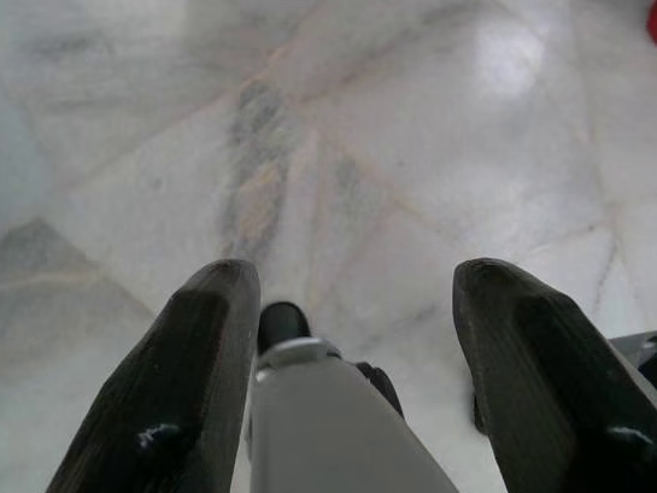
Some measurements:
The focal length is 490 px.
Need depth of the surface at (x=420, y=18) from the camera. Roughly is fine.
67 centimetres.
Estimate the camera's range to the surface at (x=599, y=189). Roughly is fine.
68 centimetres.
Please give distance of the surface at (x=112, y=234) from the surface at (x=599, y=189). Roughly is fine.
65 centimetres.
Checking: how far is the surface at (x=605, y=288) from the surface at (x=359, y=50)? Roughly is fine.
46 centimetres.
